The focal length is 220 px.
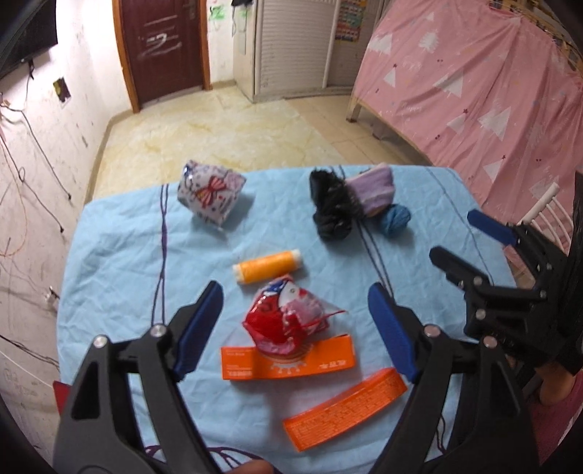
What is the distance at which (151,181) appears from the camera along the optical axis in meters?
1.22

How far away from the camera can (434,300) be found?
187mm

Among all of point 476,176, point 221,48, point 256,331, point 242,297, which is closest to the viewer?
point 256,331

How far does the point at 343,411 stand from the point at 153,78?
8.693 ft

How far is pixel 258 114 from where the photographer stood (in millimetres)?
1682

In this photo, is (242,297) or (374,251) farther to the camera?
(374,251)

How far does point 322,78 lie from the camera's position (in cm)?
183.9

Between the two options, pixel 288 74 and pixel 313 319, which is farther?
pixel 288 74

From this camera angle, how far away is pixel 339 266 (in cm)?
20.0

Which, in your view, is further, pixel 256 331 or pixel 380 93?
pixel 380 93

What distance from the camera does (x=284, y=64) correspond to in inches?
61.18

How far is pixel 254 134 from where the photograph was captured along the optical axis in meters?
1.52

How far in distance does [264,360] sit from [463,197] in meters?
0.35

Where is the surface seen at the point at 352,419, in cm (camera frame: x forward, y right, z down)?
(11.1, 4.1, 12.5)

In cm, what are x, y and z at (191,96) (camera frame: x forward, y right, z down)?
(185.4, -106.4, -146.1)

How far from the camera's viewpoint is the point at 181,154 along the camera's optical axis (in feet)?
4.47

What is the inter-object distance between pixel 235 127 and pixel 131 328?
5.613ft

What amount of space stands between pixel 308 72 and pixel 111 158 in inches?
75.85

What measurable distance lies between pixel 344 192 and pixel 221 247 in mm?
119

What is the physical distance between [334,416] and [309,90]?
239.6 cm

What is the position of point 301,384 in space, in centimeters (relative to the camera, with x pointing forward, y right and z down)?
(14.4, 0.7, 11.2)

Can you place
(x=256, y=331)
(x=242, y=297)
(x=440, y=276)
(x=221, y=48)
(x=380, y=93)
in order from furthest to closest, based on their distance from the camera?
1. (x=221, y=48)
2. (x=380, y=93)
3. (x=440, y=276)
4. (x=242, y=297)
5. (x=256, y=331)

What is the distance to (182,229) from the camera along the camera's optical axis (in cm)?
20.2
